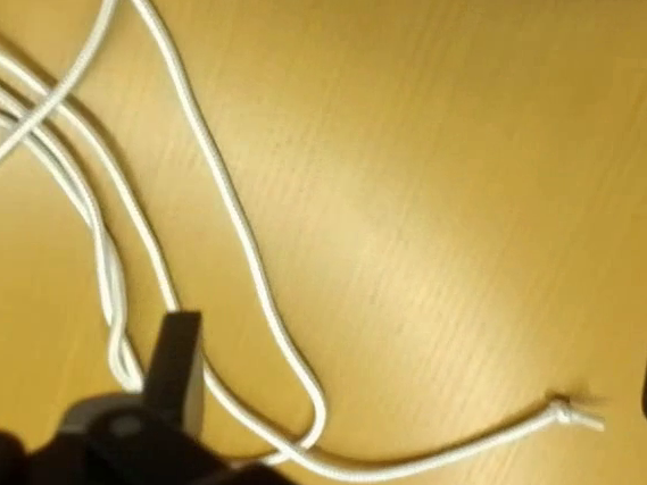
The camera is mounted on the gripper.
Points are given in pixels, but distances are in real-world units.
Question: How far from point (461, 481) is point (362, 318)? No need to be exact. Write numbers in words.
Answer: eleven centimetres

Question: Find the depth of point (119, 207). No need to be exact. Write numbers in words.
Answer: thirty-nine centimetres

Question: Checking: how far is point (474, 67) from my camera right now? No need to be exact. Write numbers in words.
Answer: thirty-eight centimetres

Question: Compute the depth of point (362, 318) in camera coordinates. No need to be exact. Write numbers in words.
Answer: forty-one centimetres

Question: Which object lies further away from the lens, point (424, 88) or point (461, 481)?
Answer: point (461, 481)

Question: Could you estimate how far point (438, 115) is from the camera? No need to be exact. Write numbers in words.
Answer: thirty-eight centimetres

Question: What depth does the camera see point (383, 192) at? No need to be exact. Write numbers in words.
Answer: thirty-nine centimetres

